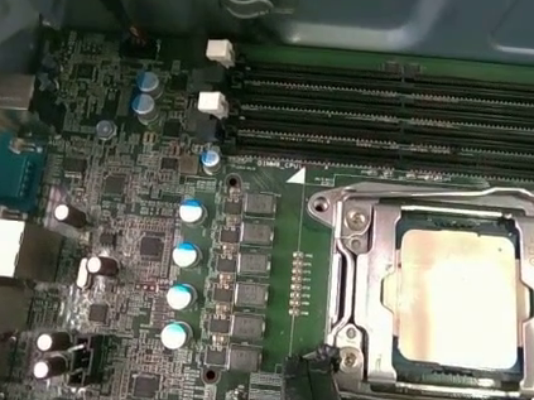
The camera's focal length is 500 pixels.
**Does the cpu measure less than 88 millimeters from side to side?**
yep

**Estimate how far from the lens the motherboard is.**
~178 millimeters

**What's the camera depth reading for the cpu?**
~165 millimeters

